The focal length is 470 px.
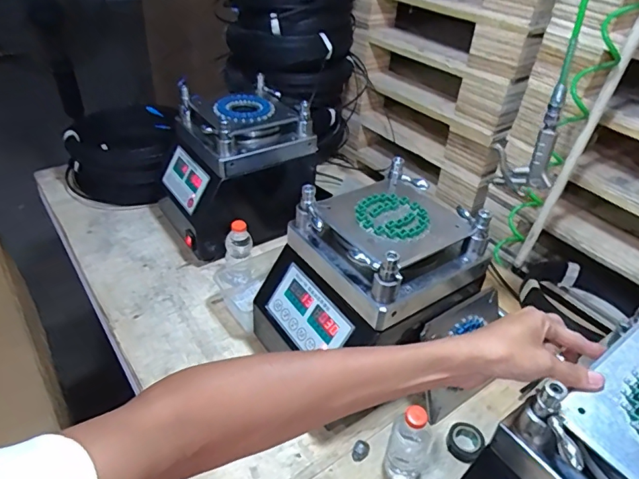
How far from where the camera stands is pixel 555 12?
2.886 ft

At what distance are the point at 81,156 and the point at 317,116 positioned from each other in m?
0.580

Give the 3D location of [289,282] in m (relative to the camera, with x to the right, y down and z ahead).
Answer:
(-0.046, 0.066, 0.711)

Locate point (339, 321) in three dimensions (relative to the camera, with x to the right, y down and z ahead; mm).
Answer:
(26, 111, 631)

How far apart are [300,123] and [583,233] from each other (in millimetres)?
646

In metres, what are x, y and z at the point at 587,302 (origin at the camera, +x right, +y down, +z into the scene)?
(0.577, 0.136, 1.003)

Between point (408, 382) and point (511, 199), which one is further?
point (511, 199)

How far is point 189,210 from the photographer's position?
93.2 cm

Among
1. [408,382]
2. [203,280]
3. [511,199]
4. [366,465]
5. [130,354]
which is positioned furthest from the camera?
[511,199]

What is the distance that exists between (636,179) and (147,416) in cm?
96.7

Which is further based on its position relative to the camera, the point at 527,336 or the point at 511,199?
the point at 511,199

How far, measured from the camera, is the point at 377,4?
125.6 cm

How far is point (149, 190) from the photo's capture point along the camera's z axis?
1.123 m

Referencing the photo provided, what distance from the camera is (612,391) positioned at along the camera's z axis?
1.411ft

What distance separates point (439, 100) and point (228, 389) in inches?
41.37

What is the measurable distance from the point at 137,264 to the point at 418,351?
2.406 feet

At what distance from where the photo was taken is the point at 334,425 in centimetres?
70.1

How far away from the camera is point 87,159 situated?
3.578 feet

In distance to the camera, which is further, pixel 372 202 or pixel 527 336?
pixel 372 202

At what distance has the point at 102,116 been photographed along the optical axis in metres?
1.231

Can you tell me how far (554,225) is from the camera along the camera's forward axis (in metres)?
1.017

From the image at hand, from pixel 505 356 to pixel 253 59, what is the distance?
1042 mm

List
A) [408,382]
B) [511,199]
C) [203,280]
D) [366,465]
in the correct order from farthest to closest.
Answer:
1. [511,199]
2. [203,280]
3. [366,465]
4. [408,382]
